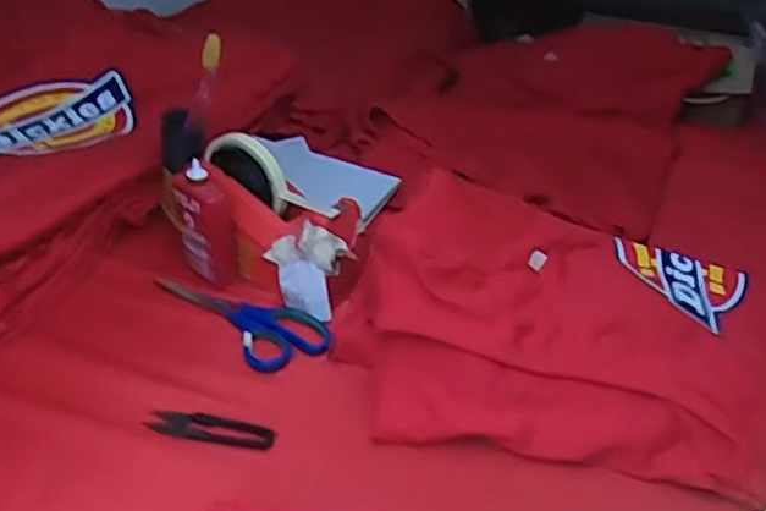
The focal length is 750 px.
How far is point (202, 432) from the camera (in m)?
0.554
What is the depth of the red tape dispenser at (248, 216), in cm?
68.3
